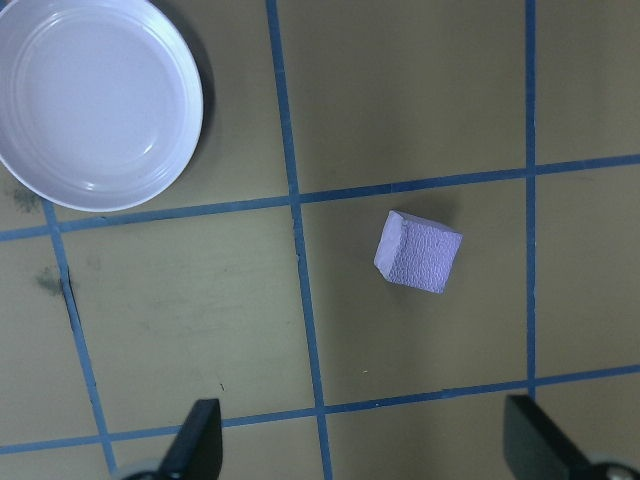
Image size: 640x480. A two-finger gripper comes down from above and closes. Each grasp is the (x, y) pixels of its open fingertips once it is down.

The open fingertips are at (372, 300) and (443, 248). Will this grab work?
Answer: No

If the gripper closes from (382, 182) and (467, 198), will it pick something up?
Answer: No

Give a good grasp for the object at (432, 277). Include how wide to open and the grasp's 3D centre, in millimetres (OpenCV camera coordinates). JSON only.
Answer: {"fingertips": [[371, 244], [459, 253]], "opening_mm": 86, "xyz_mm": [87, 12, 444]}

